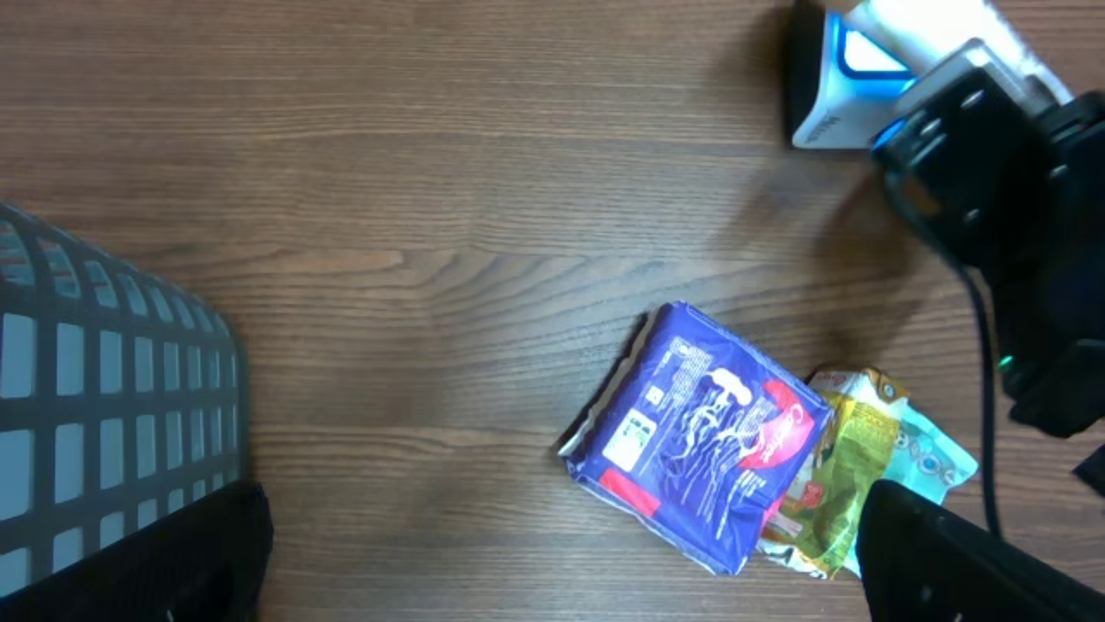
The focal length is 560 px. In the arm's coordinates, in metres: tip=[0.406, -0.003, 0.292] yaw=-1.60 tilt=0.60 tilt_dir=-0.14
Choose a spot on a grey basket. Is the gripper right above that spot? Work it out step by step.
Grey basket: pixel (125, 437)
Spot straight below the gripper: (521, 419)
Error right in the picture ≈ -0.165 m
Error up in the picture ≈ -0.001 m
Picture right, in the arm's axes = (cos(yaw), sin(yaw)) = (cos(-1.60), sin(-1.60)) = (-0.029, -1.000)
Picture up, in the arm's axes = (-sin(yaw), cos(yaw)) = (1.000, -0.029)
Move = error right × picture right + error up × picture up = -0.165 × (-0.029, -1.000) + (-0.001) × (1.000, -0.029) = (0.004, 0.165) m
New position = tip + move = (0.406, -0.003) + (0.004, 0.165) = (0.410, 0.162) m
Length of the move = √(0.004² + 0.165²) = 0.165 m
Lined up (within 0.02 m)? 0.165 ≥ 0.02, so no
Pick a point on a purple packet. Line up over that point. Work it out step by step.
Purple packet: pixel (688, 446)
Spot straight below the gripper: (521, 419)
Error right in the picture ≈ 0.099 m
Error up in the picture ≈ -0.013 m
Picture right, in the arm's axes = (cos(yaw), sin(yaw)) = (cos(-1.60), sin(-1.60)) = (-0.029, -1.000)
Picture up, in the arm's axes = (-sin(yaw), cos(yaw)) = (1.000, -0.029)
Move = error right × picture right + error up × picture up = 0.099 × (-0.029, -1.000) + (-0.013) × (1.000, -0.029) = (-0.016, -0.099) m
New position = tip + move = (0.406, -0.003) + (-0.016, -0.099) = (0.390, -0.102) m
Length of the move = √((-0.016)² + (-0.099)²) = 0.100 m
Lined up already (within 0.02 m)? 0.100 ≥ 0.02, so no
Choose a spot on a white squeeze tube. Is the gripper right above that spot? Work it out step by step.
White squeeze tube: pixel (922, 28)
Spot straight below the gripper: (521, 419)
Error right in the picture ≈ 0.167 m
Error up in the picture ≈ 0.177 m
Picture right, in the arm's axes = (cos(yaw), sin(yaw)) = (cos(-1.60), sin(-1.60)) = (-0.029, -1.000)
Picture up, in the arm's axes = (-sin(yaw), cos(yaw)) = (1.000, -0.029)
Move = error right × picture right + error up × picture up = 0.167 × (-0.029, -1.000) + 0.177 × (1.000, -0.029) = (0.172, -0.172) m
New position = tip + move = (0.406, -0.003) + (0.172, -0.172) = (0.578, -0.175) m
Length of the move = √(0.172² + (-0.172)²) = 0.243 m
Lined up (within 0.02 m)? 0.243 ≥ 0.02, so no
